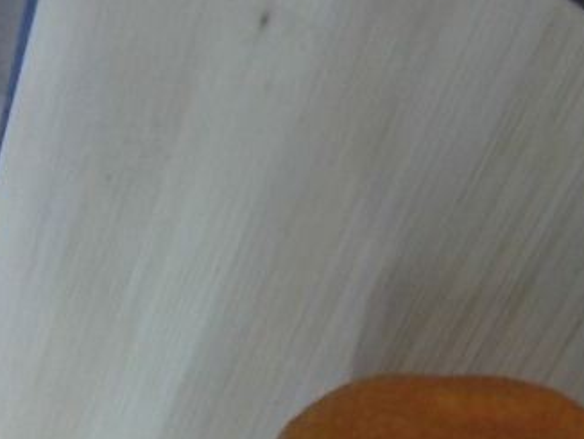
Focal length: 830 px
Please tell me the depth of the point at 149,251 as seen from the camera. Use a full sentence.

As far as I can tell, the point at 149,251 is 19.0 cm from the camera.

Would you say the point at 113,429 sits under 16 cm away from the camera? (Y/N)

N

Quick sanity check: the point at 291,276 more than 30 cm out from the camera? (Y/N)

N

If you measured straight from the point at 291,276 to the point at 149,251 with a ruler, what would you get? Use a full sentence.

The Euclidean distance from the point at 291,276 to the point at 149,251 measures 3.2 cm.

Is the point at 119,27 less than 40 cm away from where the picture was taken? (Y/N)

Y

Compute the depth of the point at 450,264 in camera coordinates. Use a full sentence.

The z-distance from the camera to the point at 450,264 is 17.6 cm.

